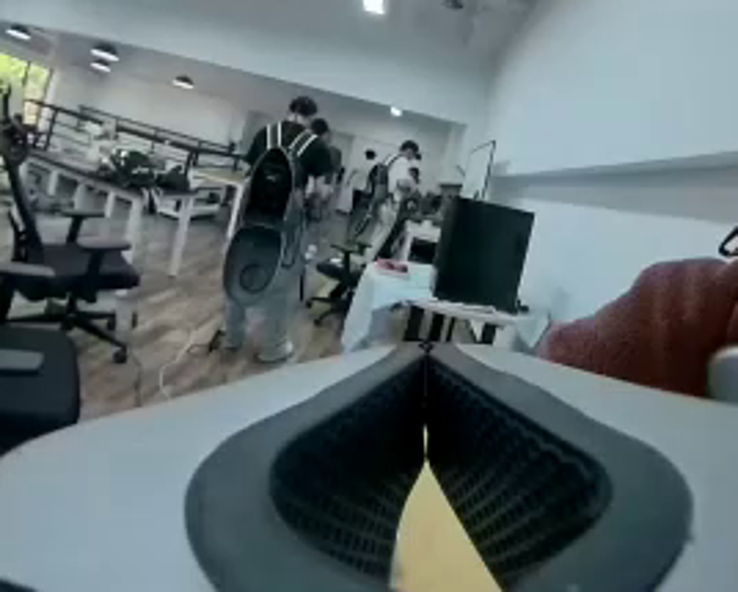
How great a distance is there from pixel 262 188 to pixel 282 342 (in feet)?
3.04

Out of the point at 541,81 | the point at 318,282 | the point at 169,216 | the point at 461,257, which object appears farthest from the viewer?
the point at 169,216

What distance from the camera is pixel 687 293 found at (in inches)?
5.55

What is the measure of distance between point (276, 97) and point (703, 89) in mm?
4905

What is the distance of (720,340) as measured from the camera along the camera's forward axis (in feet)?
0.42

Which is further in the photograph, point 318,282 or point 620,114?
point 318,282

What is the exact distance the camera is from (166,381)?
2.09 m

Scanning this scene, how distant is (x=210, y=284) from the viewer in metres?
3.50

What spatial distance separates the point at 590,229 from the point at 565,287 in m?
0.33

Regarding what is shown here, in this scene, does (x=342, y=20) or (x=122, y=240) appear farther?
(x=342, y=20)

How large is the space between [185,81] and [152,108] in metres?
0.62

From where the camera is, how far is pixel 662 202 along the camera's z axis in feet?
4.09

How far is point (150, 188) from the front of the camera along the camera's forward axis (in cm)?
262.2

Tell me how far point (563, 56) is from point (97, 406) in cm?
302.9

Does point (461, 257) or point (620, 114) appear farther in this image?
point (461, 257)

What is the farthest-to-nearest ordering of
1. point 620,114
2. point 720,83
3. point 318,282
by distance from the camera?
point 318,282
point 620,114
point 720,83

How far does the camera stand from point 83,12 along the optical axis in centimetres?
432.9

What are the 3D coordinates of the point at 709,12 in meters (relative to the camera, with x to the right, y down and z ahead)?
(1.000, -0.743, 0.767)

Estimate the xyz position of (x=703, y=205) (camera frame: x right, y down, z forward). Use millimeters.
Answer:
(1017, -204, 1027)

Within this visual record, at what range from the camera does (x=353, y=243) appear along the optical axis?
3.44 meters

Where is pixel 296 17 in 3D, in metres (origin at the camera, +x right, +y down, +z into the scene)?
(-1.021, -3.365, 4.367)

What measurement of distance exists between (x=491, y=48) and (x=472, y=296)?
3.69 metres

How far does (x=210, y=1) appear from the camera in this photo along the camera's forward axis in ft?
14.10
